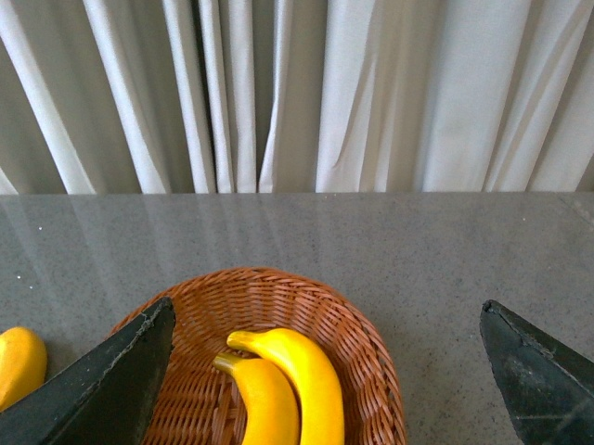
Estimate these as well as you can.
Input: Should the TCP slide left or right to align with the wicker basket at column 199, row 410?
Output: Left.
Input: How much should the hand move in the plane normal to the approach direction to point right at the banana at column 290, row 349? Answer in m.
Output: Left: 0.015 m, then down: 0.177 m.
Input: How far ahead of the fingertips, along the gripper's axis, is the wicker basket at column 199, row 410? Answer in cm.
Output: 11.4 cm.
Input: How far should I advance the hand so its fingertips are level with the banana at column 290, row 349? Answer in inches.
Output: 5.6 in.
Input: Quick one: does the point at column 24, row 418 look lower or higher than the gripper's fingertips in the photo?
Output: Lower.
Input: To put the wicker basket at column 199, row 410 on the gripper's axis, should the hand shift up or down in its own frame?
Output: Down.
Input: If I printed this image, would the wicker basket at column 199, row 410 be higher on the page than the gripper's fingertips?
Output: No.
